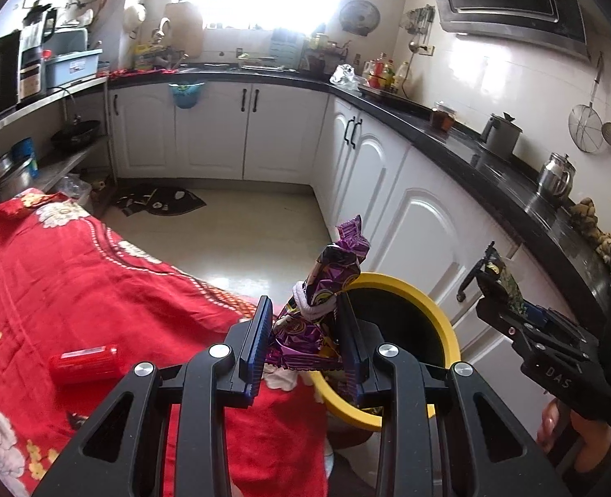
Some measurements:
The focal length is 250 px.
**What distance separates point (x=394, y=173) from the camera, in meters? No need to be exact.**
0.66 meters

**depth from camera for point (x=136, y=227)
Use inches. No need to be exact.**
44 inches

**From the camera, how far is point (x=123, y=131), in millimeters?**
1065 millimeters

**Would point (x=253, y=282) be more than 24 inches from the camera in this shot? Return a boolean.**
true

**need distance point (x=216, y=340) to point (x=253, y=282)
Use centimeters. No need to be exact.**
81 centimeters

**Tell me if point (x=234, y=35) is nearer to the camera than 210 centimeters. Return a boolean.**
true

